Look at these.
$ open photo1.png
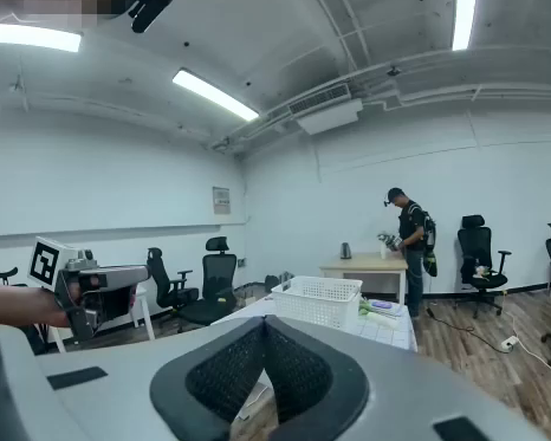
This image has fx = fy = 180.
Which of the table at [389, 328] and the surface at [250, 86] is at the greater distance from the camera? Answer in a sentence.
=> Of the table at [389, 328] and the surface at [250, 86], the more remote from the camera is the surface at [250, 86].
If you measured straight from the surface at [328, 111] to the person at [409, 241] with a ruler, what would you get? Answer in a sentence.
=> The actual distance between the surface at [328, 111] and the person at [409, 241] is close to 205 centimetres.
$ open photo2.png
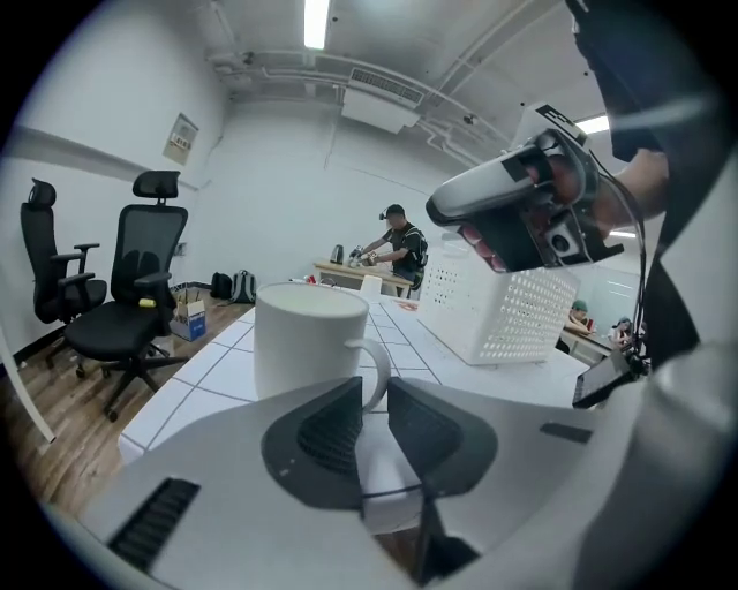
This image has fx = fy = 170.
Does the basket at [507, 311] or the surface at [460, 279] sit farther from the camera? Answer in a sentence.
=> Between the basket at [507, 311] and the surface at [460, 279], the more distant from the lens is the surface at [460, 279].
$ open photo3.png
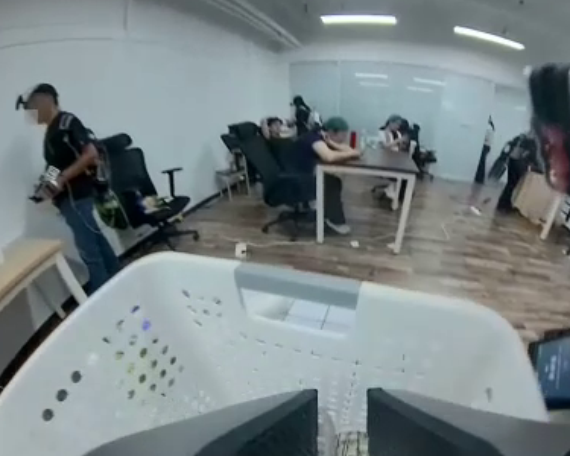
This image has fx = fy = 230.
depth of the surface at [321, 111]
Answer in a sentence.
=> The camera is separated from the surface at [321, 111] by 506 centimetres.
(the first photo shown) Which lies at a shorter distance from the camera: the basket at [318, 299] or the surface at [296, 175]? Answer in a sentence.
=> Measured from the camera, the closer of the basket at [318, 299] and the surface at [296, 175] is the basket at [318, 299].
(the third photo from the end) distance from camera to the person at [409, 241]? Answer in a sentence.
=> Looking through the camera, the person at [409, 241] is about 178 centimetres away.
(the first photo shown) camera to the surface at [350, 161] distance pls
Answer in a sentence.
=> Measured from the camera, the surface at [350, 161] is 287 centimetres away.
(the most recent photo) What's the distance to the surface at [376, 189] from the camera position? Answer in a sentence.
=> The camera sees the surface at [376, 189] at a depth of 338 centimetres.
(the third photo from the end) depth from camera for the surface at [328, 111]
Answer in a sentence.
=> The estimated depth of the surface at [328, 111] from the camera is 237 centimetres.
